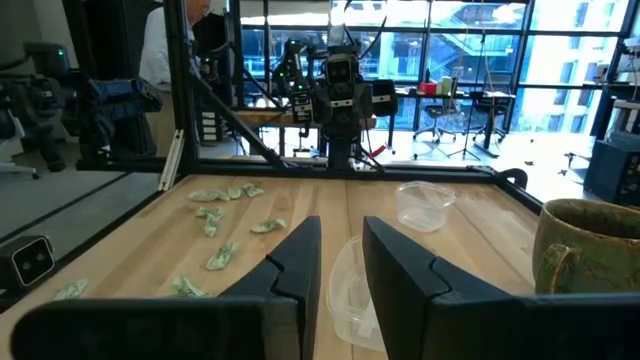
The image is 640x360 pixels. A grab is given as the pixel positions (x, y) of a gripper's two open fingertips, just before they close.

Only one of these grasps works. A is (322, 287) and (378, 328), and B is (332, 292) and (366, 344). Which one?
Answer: A

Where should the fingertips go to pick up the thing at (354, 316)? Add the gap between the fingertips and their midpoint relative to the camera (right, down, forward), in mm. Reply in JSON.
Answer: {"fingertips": [[308, 305], [389, 317]], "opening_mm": 87, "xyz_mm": [32, 140, 347]}

